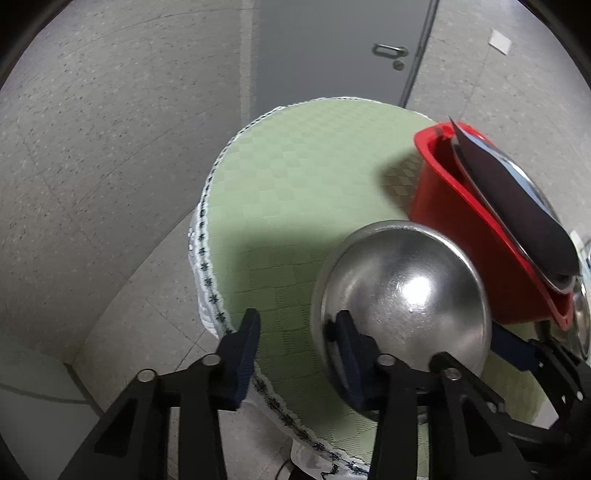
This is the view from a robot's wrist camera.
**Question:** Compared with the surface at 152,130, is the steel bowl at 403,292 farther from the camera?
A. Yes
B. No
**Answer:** B. No

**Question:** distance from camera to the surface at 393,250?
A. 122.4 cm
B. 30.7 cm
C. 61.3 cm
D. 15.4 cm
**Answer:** D. 15.4 cm

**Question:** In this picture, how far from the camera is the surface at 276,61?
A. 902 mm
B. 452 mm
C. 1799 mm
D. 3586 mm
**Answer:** A. 902 mm

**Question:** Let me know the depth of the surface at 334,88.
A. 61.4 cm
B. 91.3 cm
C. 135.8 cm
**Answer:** B. 91.3 cm

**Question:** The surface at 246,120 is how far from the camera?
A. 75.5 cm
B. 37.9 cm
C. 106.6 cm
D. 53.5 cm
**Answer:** C. 106.6 cm

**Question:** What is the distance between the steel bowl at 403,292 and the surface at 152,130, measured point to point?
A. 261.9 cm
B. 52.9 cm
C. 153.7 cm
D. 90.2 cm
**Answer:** D. 90.2 cm

